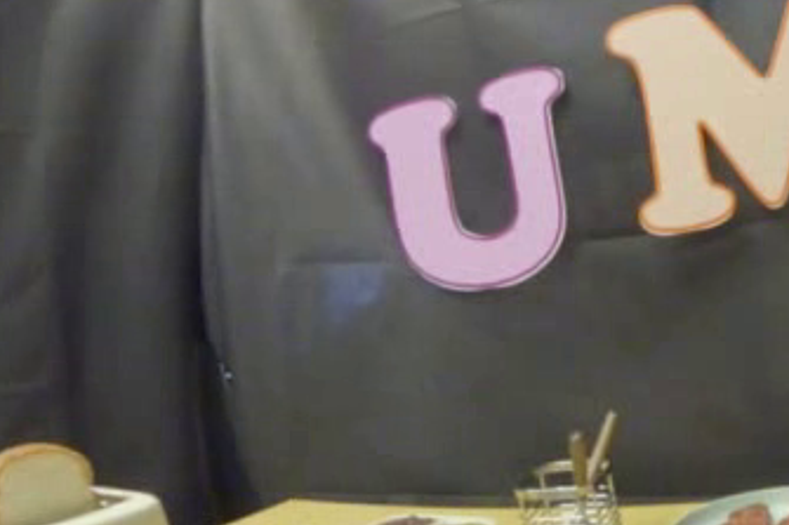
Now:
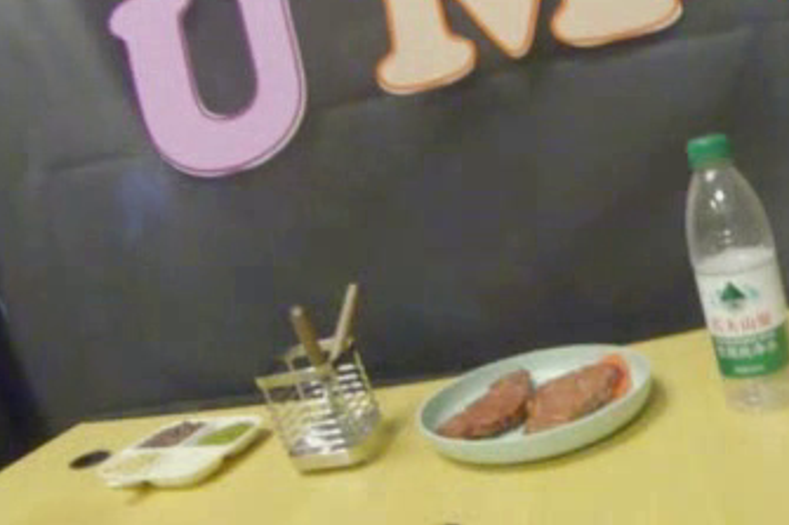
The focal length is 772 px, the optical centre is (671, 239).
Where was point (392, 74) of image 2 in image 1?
[654, 215]
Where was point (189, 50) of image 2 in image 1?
[450, 168]
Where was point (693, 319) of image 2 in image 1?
out of view
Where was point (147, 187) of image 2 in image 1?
[397, 293]
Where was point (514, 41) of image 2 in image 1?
[773, 193]
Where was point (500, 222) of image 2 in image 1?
[750, 361]
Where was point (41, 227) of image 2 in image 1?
[278, 313]
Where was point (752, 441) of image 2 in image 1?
out of view
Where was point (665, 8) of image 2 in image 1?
out of view
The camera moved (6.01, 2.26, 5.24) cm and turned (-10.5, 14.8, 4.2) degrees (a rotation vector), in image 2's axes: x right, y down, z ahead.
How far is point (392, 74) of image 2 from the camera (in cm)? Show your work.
In image 1: (654, 215)
Lens distortion: too large to triangulate
Depth by eye ≈ 86.4 cm
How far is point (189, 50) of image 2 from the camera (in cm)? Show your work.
In image 1: (450, 168)
Lens distortion: too large to triangulate
Depth by eye ≈ 84.3 cm
